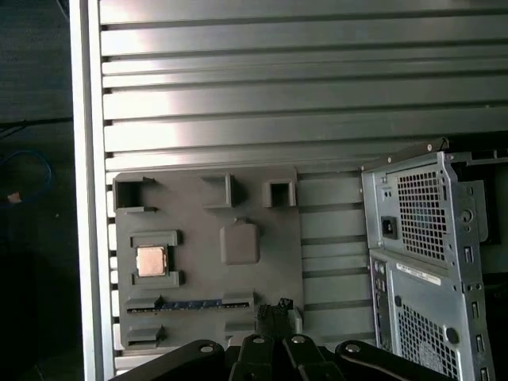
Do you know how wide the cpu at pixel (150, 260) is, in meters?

0.03 m.

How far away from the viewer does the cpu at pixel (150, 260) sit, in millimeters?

360 mm.

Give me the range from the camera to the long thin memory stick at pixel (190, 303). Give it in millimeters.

367 mm.

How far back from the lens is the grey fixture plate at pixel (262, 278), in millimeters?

375 mm.

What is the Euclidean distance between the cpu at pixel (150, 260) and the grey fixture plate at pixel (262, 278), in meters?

0.13 m.

